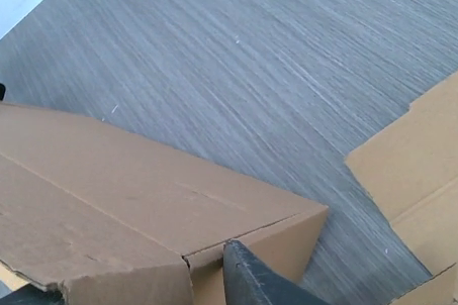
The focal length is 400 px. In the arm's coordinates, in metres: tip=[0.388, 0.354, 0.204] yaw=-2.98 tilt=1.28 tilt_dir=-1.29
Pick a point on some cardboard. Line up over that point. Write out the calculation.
Cardboard: at (116, 203)
Spot straight below the gripper: (168, 245)
Offset right in the image ≈ -0.020 m
Offset up in the image ≈ 0.018 m
Image right, in the arm's axes = (cos(yaw), sin(yaw)) = (cos(-2.98), sin(-2.98)) = (-0.987, -0.161)
Image up, in the arm's axes = (-sin(yaw), cos(yaw)) = (0.161, -0.987)
Move = offset right × image right + offset up × image up = -0.020 × (-0.987, -0.161) + 0.018 × (0.161, -0.987) = (0.023, -0.015) m
Goal = tip + move = (0.388, 0.354) + (0.023, -0.015) = (0.411, 0.339) m
Length of the move = √(0.023² + (-0.015)²) = 0.027 m
Lined up before moving (within 0.02 m)? 0.027 ≥ 0.02, so no
